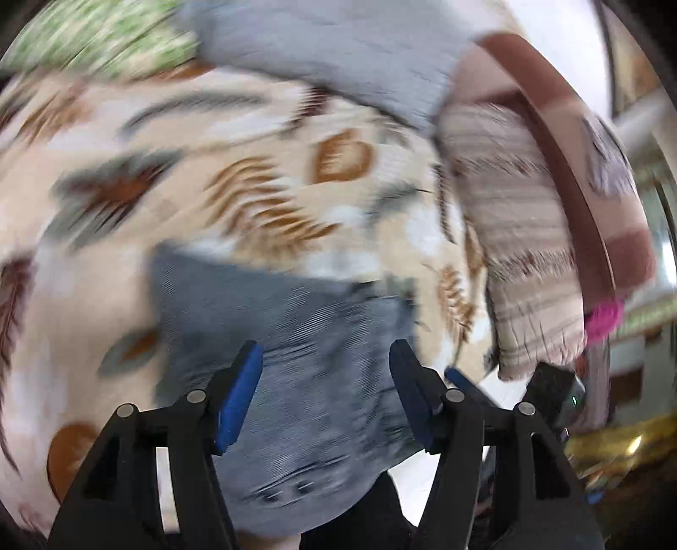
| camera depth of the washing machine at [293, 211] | Washing machine not visible |
